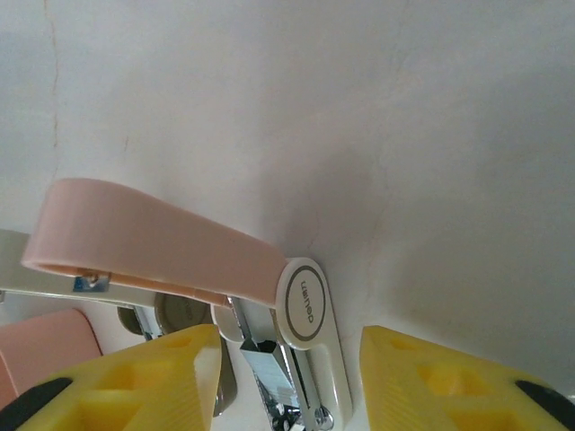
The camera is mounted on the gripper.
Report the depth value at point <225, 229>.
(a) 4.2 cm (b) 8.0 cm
(b)

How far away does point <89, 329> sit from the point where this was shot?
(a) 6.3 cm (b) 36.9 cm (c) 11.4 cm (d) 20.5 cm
(d)

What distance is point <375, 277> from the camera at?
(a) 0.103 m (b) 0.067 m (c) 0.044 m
(a)

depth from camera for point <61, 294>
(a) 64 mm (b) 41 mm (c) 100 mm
(c)

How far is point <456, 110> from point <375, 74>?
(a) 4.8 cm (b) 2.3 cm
(b)

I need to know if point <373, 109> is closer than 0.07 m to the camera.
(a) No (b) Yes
(a)

